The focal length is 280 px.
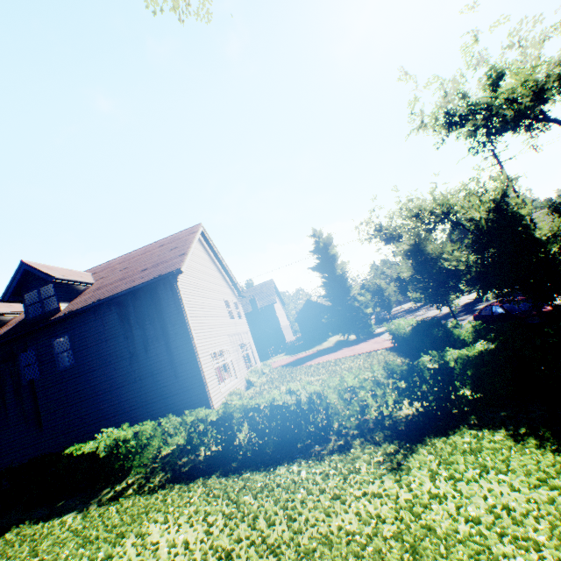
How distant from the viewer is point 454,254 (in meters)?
11.5

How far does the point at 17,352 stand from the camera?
14.3 metres

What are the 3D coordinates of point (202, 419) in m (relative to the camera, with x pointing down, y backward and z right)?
(4.28, -8.63, -2.41)

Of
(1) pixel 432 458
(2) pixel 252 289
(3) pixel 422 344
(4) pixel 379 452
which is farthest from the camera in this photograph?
(2) pixel 252 289

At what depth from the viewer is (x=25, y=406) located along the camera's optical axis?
45.4 ft

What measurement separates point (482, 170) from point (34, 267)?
1861 inches

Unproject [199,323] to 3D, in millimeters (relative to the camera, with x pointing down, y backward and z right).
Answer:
(2196, -14195, -4103)

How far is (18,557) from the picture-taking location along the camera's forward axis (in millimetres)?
6121

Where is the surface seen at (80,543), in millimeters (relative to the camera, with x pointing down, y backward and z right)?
(5605, -5969, -4262)

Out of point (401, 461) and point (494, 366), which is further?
point (494, 366)

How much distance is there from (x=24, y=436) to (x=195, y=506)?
13095 millimetres

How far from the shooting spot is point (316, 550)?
4.18m

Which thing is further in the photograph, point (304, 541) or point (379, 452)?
point (379, 452)

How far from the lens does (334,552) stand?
4.03m

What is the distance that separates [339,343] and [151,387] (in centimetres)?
2462

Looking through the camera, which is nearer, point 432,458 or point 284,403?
point 432,458

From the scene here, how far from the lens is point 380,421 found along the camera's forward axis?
8.05m

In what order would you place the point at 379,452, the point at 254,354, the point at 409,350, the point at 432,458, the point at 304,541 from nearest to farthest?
1. the point at 304,541
2. the point at 432,458
3. the point at 379,452
4. the point at 409,350
5. the point at 254,354

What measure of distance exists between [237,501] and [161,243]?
16333 mm

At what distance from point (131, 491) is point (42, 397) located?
31.2ft

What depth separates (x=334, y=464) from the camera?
6.41 metres

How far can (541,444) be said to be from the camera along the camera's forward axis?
212 inches

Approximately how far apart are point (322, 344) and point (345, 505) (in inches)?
1209
